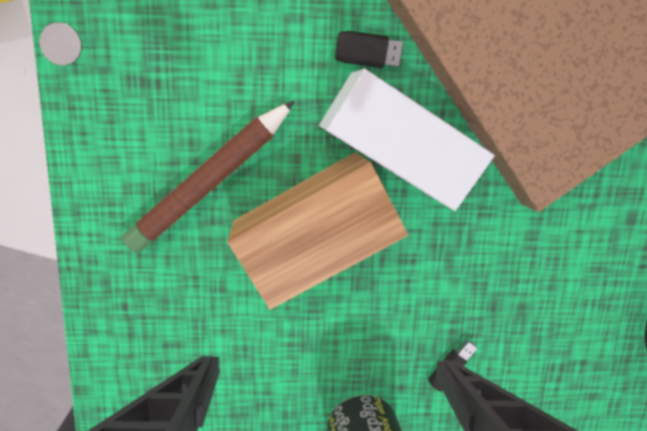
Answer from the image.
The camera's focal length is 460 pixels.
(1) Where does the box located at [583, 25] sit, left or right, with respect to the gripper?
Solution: Right
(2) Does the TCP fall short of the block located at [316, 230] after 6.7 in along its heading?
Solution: Nope
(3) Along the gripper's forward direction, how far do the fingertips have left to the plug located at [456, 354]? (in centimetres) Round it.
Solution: 17 cm
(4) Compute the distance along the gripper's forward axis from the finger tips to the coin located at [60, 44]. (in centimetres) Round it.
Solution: 15 cm
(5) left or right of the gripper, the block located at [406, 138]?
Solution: Right
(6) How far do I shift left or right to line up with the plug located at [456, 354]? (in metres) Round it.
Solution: 0.10 m to the right
